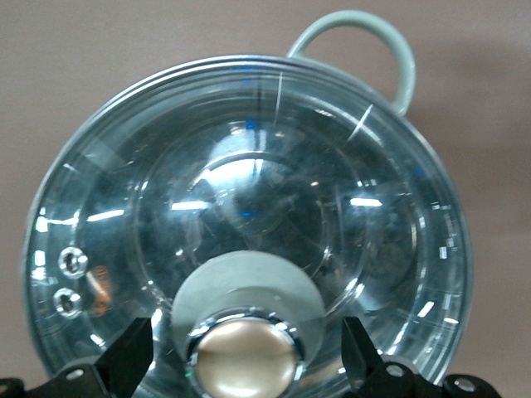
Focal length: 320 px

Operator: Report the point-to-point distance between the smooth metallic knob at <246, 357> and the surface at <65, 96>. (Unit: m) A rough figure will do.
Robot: 0.28 metres.
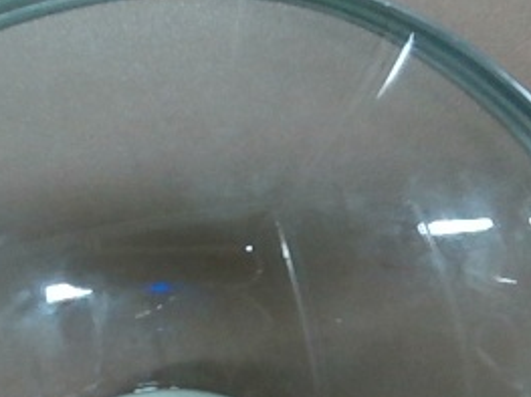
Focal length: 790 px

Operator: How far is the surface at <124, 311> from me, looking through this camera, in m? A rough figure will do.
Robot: 0.18 metres.
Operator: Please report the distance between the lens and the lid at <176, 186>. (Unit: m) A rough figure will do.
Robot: 0.18 metres.
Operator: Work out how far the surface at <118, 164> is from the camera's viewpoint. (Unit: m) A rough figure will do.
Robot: 0.18 metres.
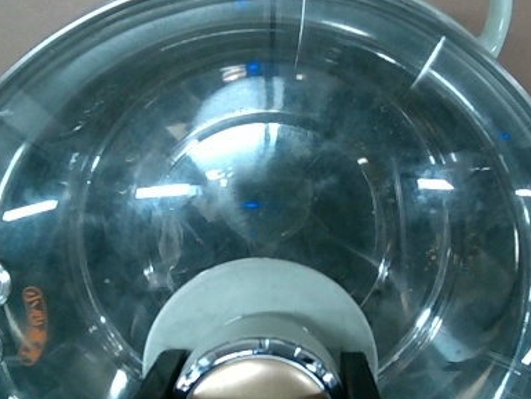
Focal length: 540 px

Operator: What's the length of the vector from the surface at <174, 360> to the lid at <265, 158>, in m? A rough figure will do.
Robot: 0.09 metres.
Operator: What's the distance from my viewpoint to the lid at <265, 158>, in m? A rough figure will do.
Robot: 0.22 metres.
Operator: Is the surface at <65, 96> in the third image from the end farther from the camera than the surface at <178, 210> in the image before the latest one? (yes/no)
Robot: Yes.
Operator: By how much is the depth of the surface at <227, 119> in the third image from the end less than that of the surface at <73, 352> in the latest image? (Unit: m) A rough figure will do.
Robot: 0.04 metres.
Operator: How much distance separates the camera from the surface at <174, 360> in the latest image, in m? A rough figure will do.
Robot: 0.15 metres.
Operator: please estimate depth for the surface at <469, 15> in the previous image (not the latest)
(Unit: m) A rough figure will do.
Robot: 0.18 metres.
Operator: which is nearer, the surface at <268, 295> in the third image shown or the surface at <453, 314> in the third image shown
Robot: The surface at <268, 295> in the third image shown.
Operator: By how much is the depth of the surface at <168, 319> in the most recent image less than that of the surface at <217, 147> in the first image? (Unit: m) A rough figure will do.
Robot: 0.03 metres.
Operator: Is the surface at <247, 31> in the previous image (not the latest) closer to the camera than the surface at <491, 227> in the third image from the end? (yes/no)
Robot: Yes.
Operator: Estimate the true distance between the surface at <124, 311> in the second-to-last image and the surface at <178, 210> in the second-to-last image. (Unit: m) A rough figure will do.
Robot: 0.03 metres.
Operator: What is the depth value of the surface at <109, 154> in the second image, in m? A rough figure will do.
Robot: 0.18 metres.
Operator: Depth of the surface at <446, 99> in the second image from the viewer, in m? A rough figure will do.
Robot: 0.18 metres.
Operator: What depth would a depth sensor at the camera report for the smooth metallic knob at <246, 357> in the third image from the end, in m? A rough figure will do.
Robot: 0.12 metres.
